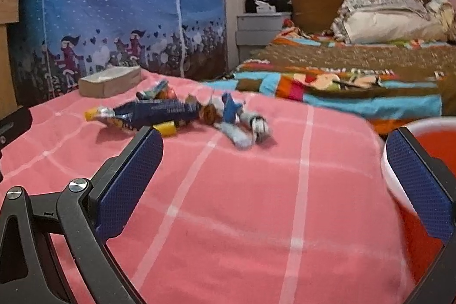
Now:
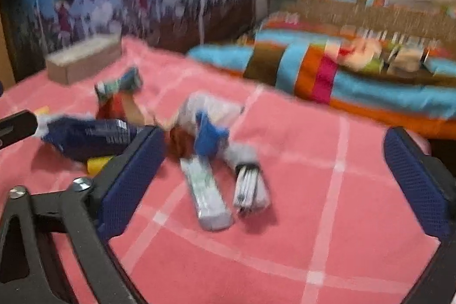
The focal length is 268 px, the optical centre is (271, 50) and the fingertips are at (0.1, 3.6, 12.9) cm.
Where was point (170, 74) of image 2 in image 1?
[186, 88]
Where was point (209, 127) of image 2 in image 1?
[232, 102]
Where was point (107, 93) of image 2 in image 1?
[148, 97]
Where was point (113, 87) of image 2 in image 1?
[150, 93]
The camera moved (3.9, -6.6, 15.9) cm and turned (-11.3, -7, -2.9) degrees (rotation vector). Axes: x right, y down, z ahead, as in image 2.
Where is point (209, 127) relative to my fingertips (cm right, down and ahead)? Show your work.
In image 1: (232, 102)
Lens distortion: small
Without the rotation = (232, 102) rotated by (11.3, 7, 2.9) degrees = (264, 47)
Parallax in y = 47 - 127 = -80 px
Pixels from centre = 47 - 50 = -3 px
Depth = (focal length * move down - pixels from centre * move ahead) / parallax = (268 * (-6.6) - (-3) * 15.9) / (-80) = (-1768.8 - (-47.7)) / (-80) = -1721.1 / (-80) = 21.5 cm
Right of the camera: about -5.2 cm
Down from the camera: about 6.4 cm
From the fingertips = (right, down, depth) - fingertips = (-5.2, 6.4, 21.5) - (0.1, 3.6, 12.9) = (-5.3, 2.8, 8.6) cm
If I closed now, would that point be between the fingertips? no
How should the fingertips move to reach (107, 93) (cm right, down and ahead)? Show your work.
In image 1: (148, 97)
Lens distortion: too large to triangulate
Depth: about 26.7 cm
Right of the camera: about -19.1 cm
Down from the camera: about 5.0 cm
From the fingertips = (right, down, depth) - fingertips = (-19.1, 5.0, 26.7) - (0.1, 3.6, 12.9) = (-19.2, 1.4, 13.8) cm
If I closed now, would that point be between the fingertips? no
